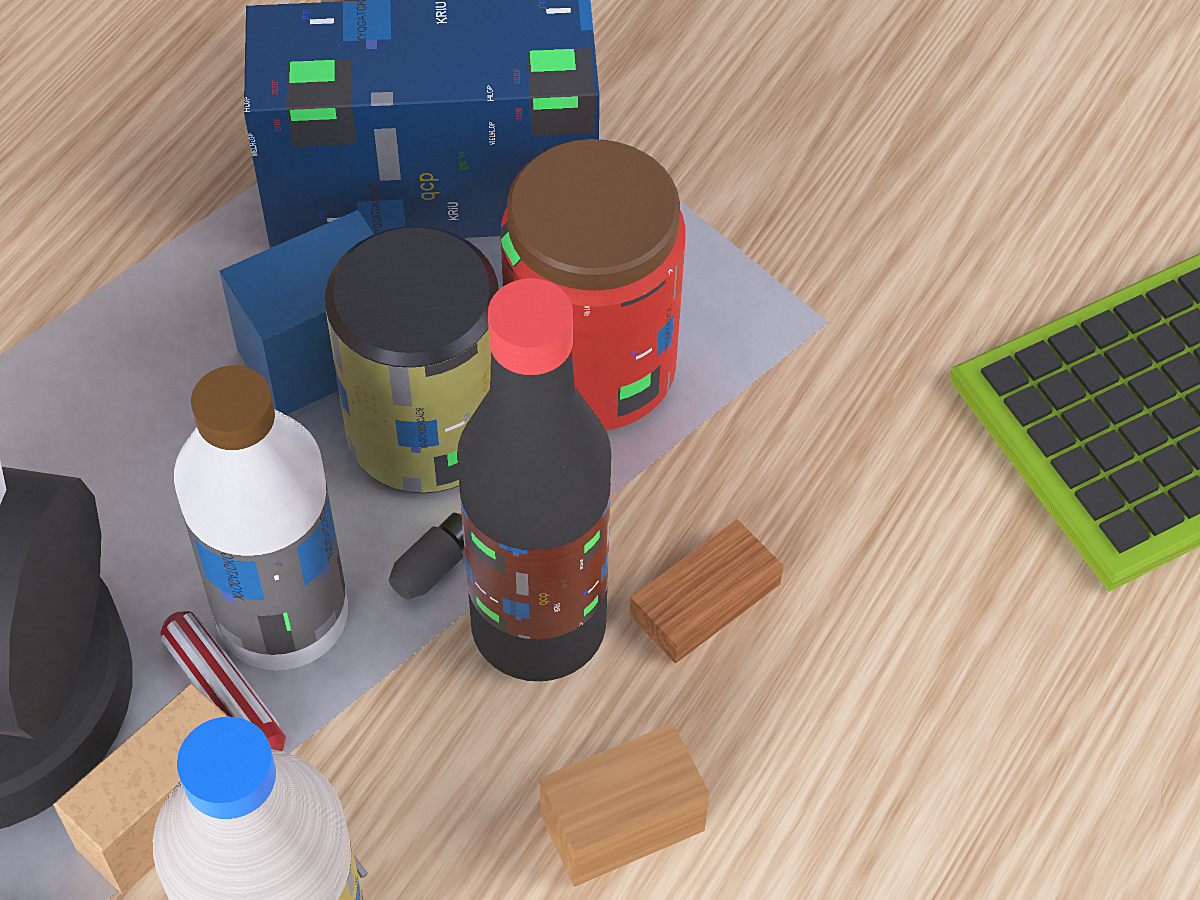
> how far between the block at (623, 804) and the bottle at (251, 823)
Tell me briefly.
Around 8.1 in, point to point.
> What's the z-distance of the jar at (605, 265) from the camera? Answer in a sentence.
The depth is 35.6 in.
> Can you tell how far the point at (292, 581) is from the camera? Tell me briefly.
About 34.6 in.
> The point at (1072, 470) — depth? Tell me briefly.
Roughly 38.5 in.
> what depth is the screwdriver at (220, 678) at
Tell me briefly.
36.1 in, roughly.
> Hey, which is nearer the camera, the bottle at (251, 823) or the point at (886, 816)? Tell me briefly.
The bottle at (251, 823), I think.
